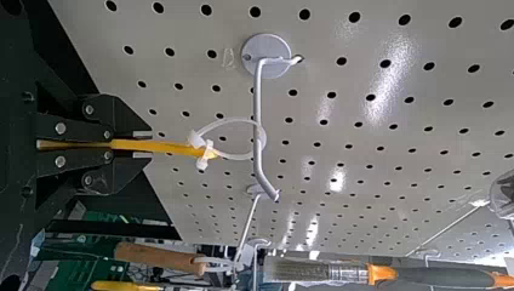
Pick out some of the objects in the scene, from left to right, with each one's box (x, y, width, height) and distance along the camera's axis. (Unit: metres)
- wooden handle tool: [114, 242, 93, 34], 0.257 m
- metal pegboard hook: [241, 34, 62, 167], 0.173 m

